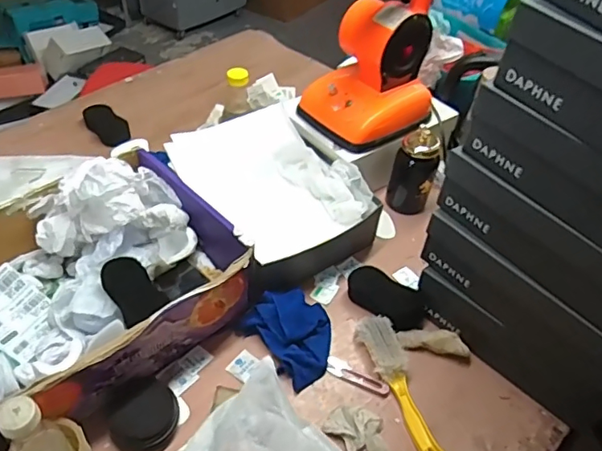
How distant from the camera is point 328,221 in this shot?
94.0 centimetres

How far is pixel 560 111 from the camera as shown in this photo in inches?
22.85

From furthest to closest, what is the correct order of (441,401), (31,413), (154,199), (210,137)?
(210,137), (154,199), (441,401), (31,413)

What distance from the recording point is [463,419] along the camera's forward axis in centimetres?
75.3

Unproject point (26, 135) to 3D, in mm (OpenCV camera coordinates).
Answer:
(-607, -200, 1168)

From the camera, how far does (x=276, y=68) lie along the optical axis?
1.433m

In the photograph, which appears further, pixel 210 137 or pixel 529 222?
pixel 210 137

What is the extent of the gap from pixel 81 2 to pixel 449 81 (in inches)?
84.37

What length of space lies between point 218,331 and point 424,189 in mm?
463

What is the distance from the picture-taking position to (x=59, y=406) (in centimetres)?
66.3

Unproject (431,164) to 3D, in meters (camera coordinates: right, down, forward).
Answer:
(0.228, -0.107, 0.979)

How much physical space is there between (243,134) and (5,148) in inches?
21.47

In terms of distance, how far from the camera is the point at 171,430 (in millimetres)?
698

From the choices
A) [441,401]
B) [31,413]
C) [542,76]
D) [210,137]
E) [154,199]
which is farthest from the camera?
[210,137]

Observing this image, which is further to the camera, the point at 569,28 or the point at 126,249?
the point at 126,249

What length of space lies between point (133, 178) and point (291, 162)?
31.3 centimetres

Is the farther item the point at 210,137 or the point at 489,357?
the point at 210,137

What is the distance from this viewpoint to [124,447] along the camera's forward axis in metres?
0.684

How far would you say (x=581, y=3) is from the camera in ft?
1.762

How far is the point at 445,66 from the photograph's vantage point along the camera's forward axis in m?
1.095

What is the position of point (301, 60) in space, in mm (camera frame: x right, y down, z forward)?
(-3, -428, 1435)

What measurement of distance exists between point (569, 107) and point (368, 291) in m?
0.420

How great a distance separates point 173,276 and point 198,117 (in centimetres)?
51.4
